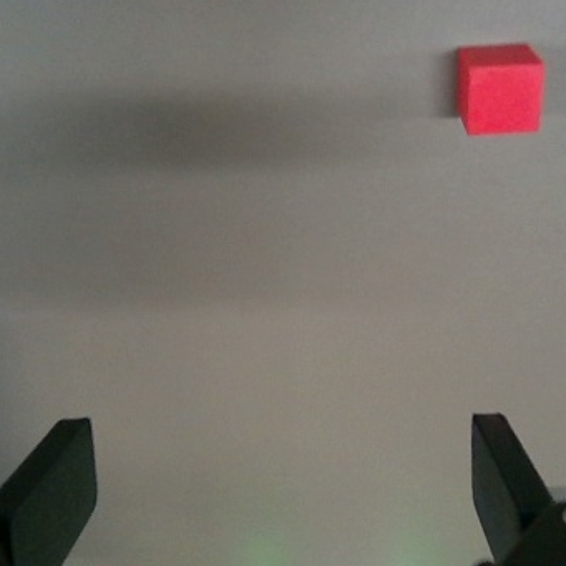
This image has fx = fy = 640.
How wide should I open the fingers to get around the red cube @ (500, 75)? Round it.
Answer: 4 cm
